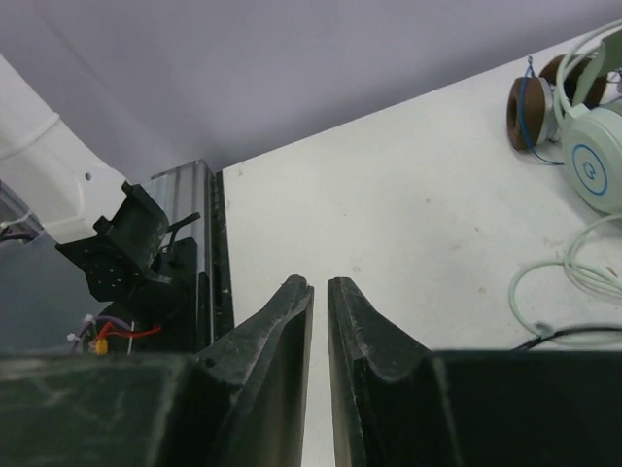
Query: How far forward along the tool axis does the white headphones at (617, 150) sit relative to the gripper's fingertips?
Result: It's 0.192 m.
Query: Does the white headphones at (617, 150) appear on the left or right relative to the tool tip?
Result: I'd say right.
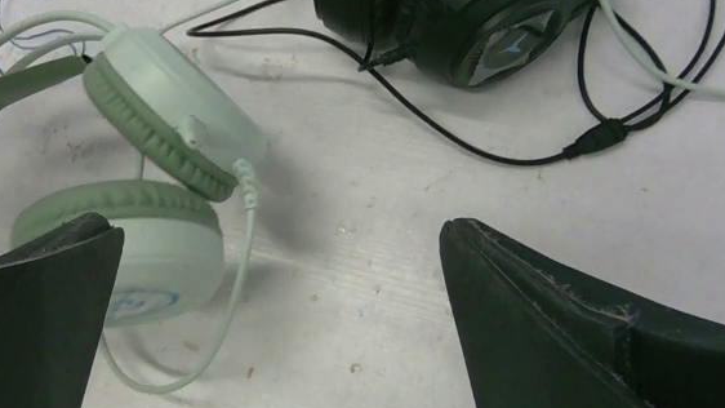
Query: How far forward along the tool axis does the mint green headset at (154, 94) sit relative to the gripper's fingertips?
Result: It's 0.125 m.
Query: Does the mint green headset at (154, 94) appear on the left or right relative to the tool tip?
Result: I'd say left.
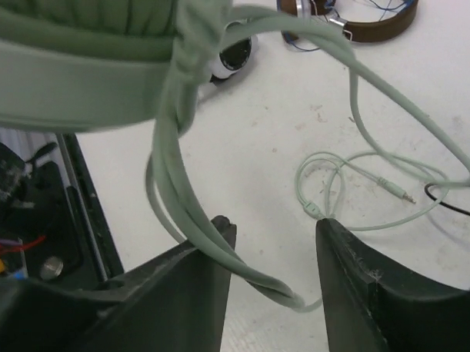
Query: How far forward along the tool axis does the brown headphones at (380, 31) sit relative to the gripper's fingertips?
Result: It's 0.399 m.
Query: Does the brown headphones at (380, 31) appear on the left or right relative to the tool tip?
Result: I'd say right.
